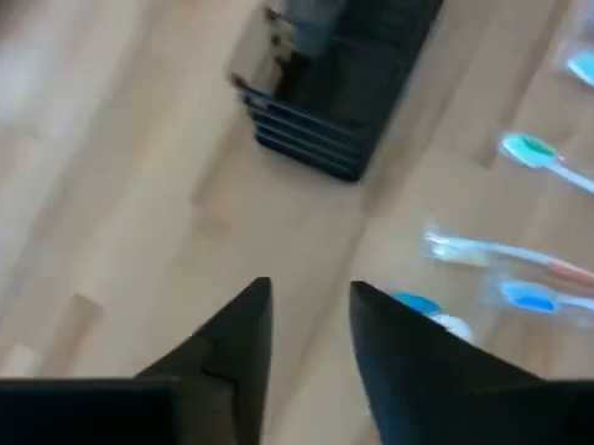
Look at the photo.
The spot at pixel 363,184 appears at a camera distance of 0.315 m.
The vector from the spot at pixel 363,184 to the spot at pixel 470,157 has a length of 0.087 m.
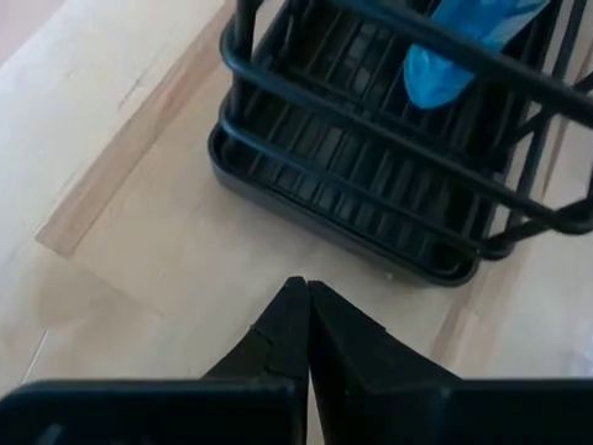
The spot at pixel 367,397 appears at a camera distance of 0.059 m.
The vector from the spot at pixel 79,71 to the spot at pixel 367,397 has a length of 0.173 m.
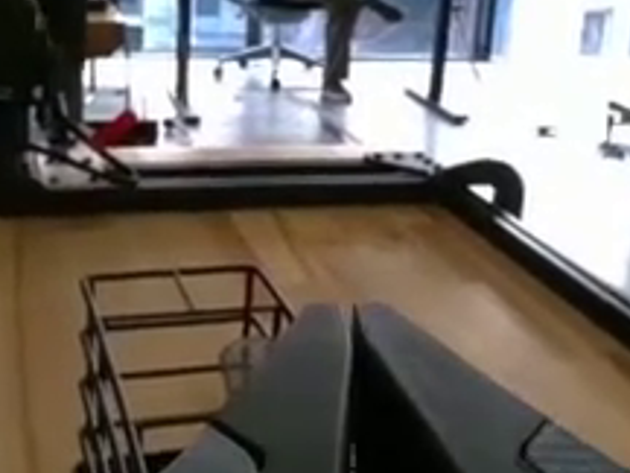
The spot at pixel 503,170 appears at a camera distance of 0.792 m.
The vector from the spot at pixel 243,86 to the spot at pixel 415,16 has a length of 0.928 m.
